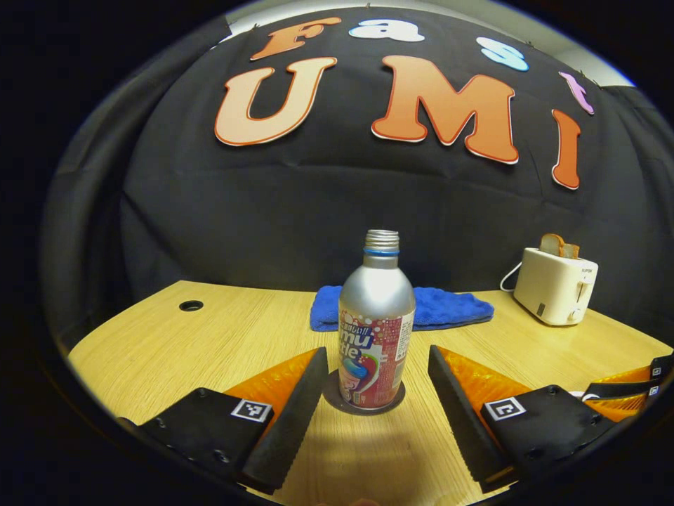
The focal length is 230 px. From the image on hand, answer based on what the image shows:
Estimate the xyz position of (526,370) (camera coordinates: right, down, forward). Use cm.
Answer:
(23.4, 17.5, 17.0)

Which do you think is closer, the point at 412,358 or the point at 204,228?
the point at 412,358

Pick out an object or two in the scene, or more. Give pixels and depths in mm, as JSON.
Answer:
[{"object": "bottle", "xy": [375, 329], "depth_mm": 136}, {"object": "blue cloth", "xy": [439, 310], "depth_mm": 336}, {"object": "wooden counter", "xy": [203, 336], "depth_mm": 267}, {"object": "dark round coaster", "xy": [366, 410], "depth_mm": 156}]

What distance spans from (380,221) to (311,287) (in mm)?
212

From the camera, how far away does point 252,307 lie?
382 mm

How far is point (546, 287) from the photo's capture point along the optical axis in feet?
0.97

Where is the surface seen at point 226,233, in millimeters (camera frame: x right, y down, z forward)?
(-238, -46, 437)

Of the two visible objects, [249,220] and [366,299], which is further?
[249,220]

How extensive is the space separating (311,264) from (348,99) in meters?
0.40

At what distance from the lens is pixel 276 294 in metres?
0.45

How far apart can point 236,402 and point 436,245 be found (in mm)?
461

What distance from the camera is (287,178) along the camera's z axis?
40.4 centimetres

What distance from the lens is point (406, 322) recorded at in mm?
140

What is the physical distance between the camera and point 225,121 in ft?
1.25

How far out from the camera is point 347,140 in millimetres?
378

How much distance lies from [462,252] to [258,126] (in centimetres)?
54.8

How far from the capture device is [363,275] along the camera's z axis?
0.493 ft
